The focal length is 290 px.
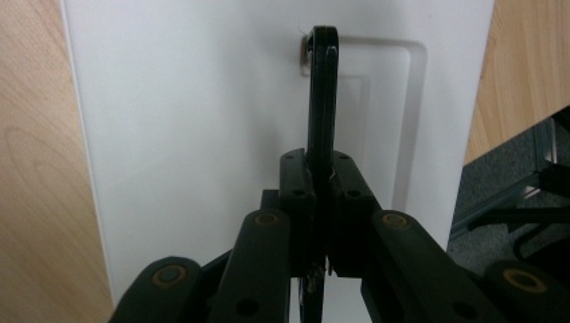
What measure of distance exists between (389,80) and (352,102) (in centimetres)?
3.0

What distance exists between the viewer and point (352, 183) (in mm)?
85

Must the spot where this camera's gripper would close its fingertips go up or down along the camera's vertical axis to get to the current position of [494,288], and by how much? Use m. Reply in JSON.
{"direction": "down", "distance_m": 0.018}

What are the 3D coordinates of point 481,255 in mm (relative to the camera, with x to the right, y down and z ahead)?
(799, 380, 1173)

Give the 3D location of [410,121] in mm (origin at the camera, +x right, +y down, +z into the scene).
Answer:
(92, -28, 212)

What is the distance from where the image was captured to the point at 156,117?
17.3 cm

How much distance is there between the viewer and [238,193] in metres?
0.197

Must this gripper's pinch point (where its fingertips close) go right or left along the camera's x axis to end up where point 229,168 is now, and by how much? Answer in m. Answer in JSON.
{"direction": "left", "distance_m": 0.045}

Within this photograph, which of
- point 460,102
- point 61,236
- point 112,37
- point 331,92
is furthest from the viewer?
point 460,102

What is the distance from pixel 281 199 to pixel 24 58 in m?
0.162

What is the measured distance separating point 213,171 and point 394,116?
13.3 centimetres

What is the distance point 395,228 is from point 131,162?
0.160 metres

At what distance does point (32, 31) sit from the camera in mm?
146

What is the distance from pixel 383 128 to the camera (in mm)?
210

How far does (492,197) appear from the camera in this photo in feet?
3.599

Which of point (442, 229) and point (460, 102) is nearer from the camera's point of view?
point (460, 102)

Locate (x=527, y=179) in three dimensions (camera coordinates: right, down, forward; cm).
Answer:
(93.3, 7.2, 111.2)

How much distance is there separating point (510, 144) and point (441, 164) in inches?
42.19

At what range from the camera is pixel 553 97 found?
245 millimetres

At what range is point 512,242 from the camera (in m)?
1.200

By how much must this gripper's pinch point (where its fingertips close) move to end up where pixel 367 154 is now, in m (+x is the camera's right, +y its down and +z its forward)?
(0.051, -0.012, 0.099)

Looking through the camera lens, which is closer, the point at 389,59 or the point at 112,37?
the point at 112,37

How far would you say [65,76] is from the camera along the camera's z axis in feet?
0.508

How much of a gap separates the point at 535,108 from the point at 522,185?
3.698ft

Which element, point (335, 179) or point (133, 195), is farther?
point (133, 195)

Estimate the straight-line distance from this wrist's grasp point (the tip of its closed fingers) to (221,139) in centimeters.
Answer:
9.0

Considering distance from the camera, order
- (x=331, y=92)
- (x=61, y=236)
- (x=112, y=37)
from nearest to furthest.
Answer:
1. (x=331, y=92)
2. (x=112, y=37)
3. (x=61, y=236)
